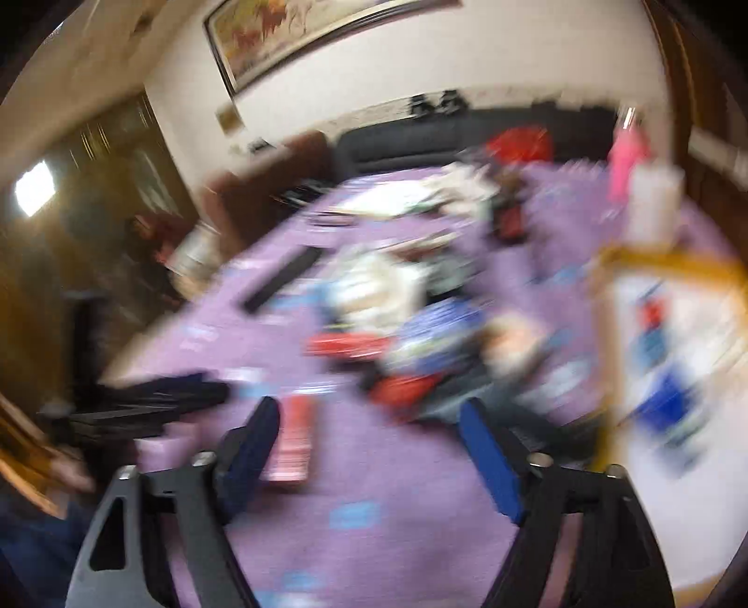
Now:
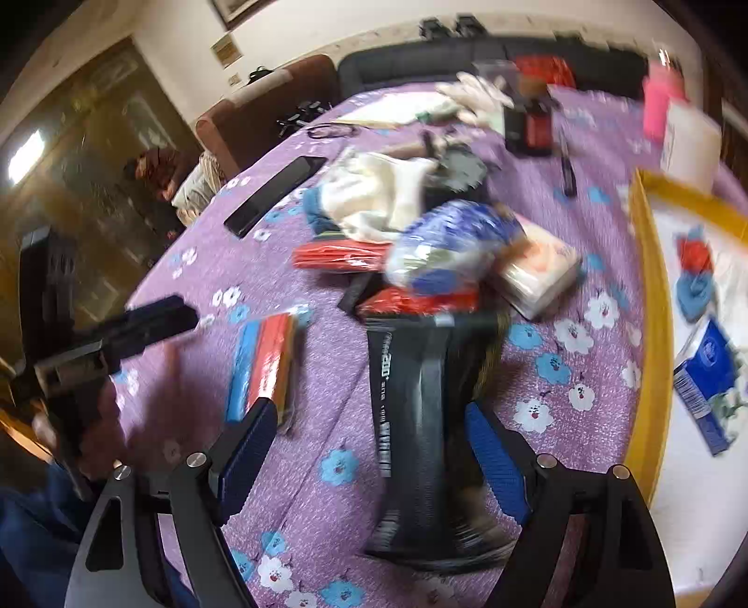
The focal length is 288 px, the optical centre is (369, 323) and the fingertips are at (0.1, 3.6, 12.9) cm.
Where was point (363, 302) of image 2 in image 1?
[373, 386]
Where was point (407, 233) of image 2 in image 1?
[405, 330]
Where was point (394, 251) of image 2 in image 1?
[394, 345]
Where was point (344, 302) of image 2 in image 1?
[356, 385]
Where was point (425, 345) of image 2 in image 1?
[425, 417]
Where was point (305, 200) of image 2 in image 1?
[314, 294]
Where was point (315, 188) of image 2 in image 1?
[325, 284]
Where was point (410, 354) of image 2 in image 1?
[413, 424]
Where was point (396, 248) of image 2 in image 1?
[396, 342]
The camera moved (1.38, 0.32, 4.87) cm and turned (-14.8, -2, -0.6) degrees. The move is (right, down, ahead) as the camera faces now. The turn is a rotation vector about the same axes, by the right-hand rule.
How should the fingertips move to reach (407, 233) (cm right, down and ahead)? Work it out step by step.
In image 1: (405, 330)
Lens distortion: too large to triangulate
Depth ≈ 15.8 cm
Right of the camera ≈ 2.2 cm
Down from the camera ≈ -5.1 cm
From the fingertips = (right, down, depth) - fingertips = (2.2, -5.1, 15.8) - (0.1, 3.6, 12.9) = (2.1, -8.7, 2.9) cm
Is that point where the fingertips would close? no
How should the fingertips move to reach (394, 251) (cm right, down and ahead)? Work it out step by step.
In image 1: (394, 345)
Lens distortion: too large to triangulate
Depth ≈ 15.7 cm
Right of the camera = (x - centre x) * depth / focal length = (394 - 369) * 15.7 / 288 = 1.4 cm
Down from the camera = (y - centre y) * depth / focal length = (251 - 323) * 15.7 / 288 = -3.9 cm
From the fingertips = (right, down, depth) - fingertips = (1.4, -3.9, 15.7) - (0.1, 3.6, 12.9) = (1.3, -7.5, 2.8) cm
Is that point where the fingertips would close? no
